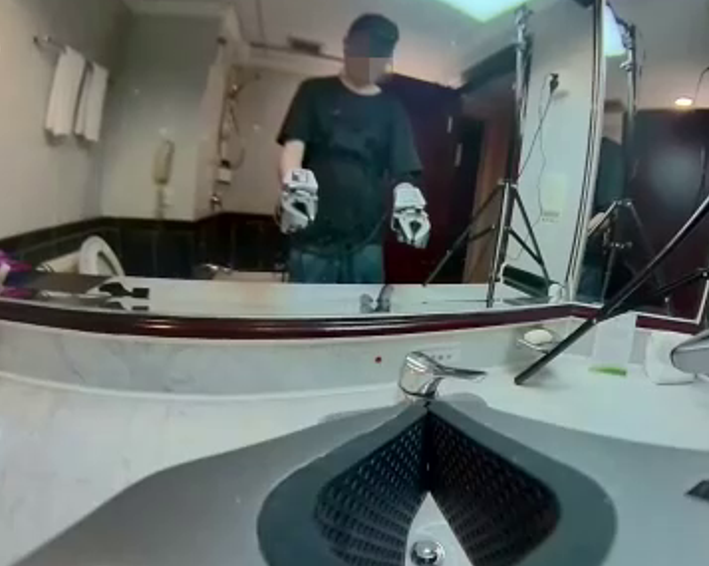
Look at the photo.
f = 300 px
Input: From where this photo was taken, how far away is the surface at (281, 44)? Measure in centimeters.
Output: I'd estimate 172.8 centimeters.
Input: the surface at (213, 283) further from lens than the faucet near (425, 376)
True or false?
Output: true
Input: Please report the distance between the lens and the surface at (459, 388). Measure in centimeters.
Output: About 50.3 centimeters.
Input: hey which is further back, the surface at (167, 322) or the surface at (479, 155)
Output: The surface at (479, 155), it's more distant.
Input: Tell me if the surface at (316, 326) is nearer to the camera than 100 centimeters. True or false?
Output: true
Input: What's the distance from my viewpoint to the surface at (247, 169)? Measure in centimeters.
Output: About 207.2 centimeters.
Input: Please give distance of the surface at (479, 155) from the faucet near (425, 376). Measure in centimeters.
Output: Around 213.5 centimeters, point to point.
